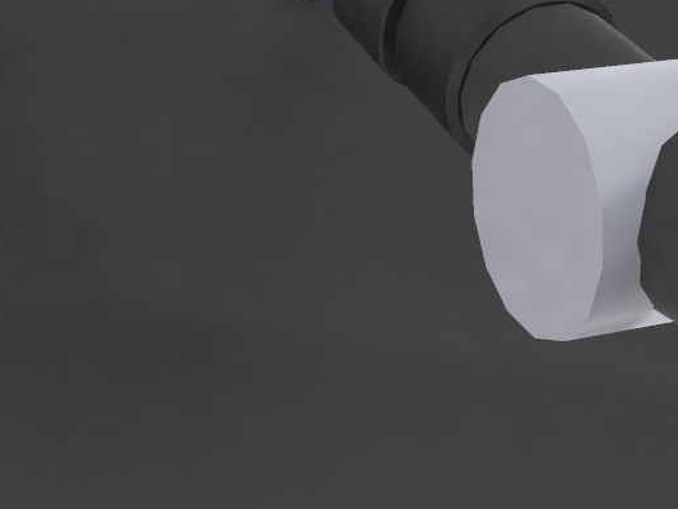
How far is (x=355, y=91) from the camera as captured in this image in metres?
1.77

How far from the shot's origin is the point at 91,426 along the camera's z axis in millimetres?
1364

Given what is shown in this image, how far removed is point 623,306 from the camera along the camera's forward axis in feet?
1.13

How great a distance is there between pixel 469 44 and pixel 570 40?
0.04m

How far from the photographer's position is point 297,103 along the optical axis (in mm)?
1734

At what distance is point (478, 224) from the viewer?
39.6 cm

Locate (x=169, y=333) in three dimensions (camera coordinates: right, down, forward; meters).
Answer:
(-0.192, 0.090, 1.458)

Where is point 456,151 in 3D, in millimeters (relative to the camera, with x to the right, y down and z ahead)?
(157, -137, 1727)

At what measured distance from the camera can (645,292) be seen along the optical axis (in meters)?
0.34

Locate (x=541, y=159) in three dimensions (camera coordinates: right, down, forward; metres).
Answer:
(0.055, -0.026, 0.353)

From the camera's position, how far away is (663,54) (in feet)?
6.35

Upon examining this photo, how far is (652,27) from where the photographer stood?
6.479ft

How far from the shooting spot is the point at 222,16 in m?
1.82
